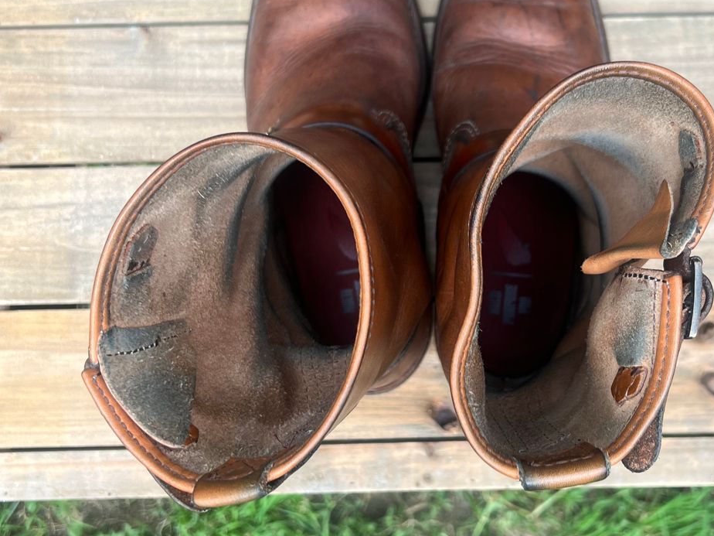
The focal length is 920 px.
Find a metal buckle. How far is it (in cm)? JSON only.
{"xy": [696, 288], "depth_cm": 36.7}
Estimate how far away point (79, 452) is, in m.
0.524
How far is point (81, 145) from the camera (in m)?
0.520
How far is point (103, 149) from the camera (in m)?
0.519
